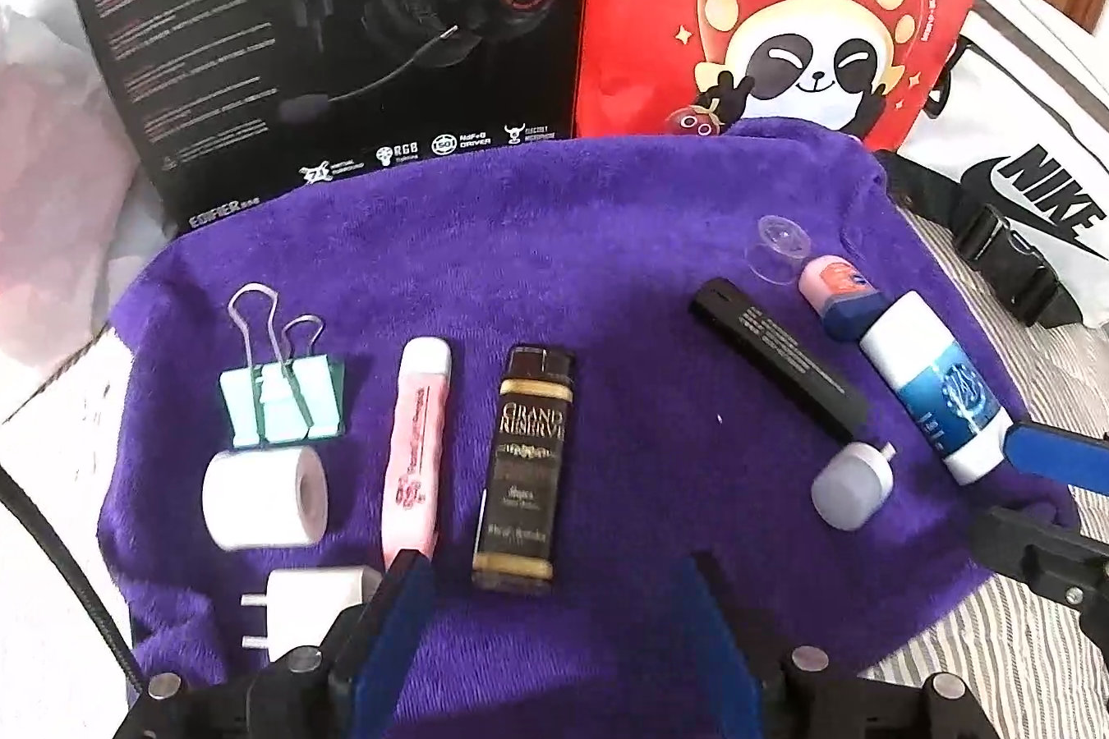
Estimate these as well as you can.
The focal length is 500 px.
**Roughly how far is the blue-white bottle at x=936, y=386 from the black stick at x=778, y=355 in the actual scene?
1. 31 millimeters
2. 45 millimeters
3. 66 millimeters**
3

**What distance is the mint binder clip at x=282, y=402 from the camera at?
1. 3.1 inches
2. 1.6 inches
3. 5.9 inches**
3

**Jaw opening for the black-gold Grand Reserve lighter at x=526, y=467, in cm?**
2.1 centimeters.

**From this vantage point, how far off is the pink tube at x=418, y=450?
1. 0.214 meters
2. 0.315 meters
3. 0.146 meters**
3

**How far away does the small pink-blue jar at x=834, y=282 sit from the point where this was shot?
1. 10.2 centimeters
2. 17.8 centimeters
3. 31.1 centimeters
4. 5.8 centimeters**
2

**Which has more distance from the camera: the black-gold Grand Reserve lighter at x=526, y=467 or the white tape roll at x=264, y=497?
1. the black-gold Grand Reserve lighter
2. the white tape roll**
1

